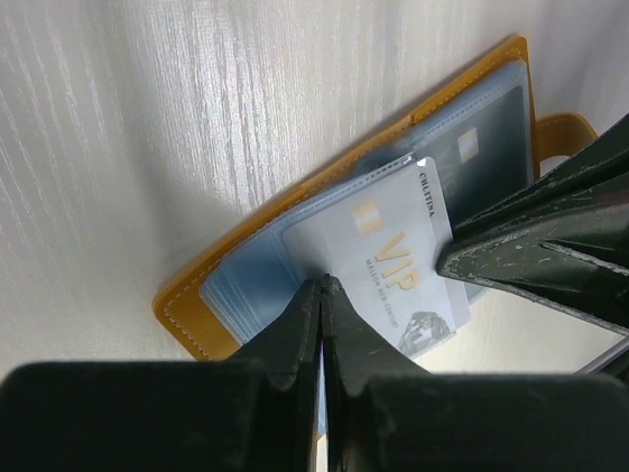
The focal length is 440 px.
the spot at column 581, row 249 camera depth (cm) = 14.8
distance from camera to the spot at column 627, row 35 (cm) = 19.0
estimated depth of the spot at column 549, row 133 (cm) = 18.4
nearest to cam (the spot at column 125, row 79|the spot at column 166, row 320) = spot at column 125, row 79
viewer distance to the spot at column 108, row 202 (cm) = 10.9
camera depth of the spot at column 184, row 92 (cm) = 10.7
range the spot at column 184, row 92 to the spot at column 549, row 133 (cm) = 15.3
